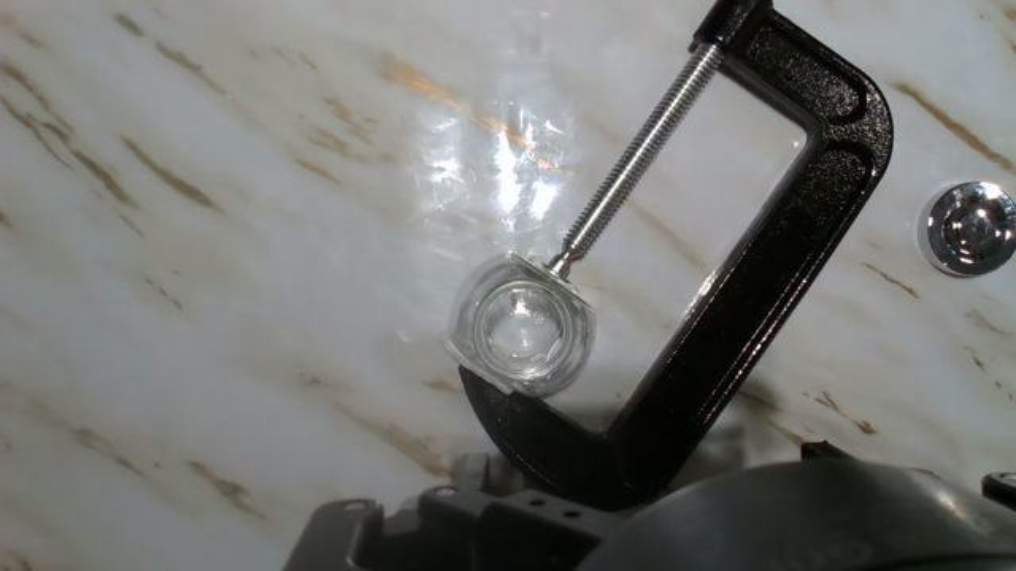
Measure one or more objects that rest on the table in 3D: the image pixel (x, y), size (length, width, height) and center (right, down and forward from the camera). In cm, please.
clear glass jar: [515, 324]; [8.3, 7.0, 2.0]; [0.9, 2.5, 41.4] cm

